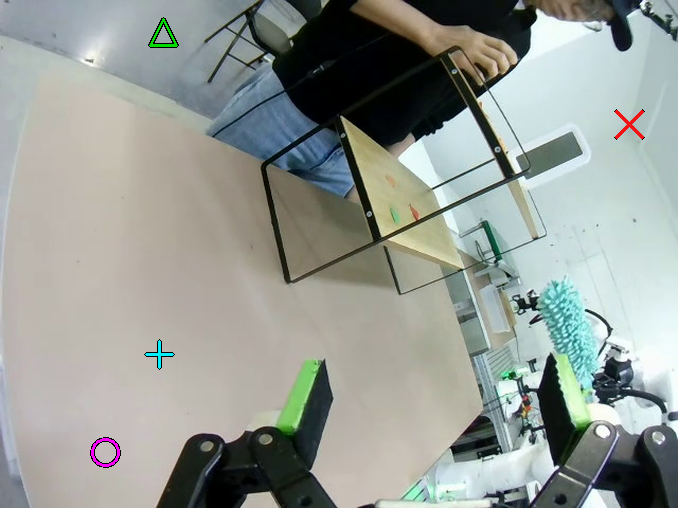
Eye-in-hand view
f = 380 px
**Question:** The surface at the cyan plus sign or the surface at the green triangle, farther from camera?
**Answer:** The surface at the green triangle.

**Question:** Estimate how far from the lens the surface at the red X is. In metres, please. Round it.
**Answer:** 2.57 m.

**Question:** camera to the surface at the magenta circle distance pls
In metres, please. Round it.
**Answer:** 0.25 m.

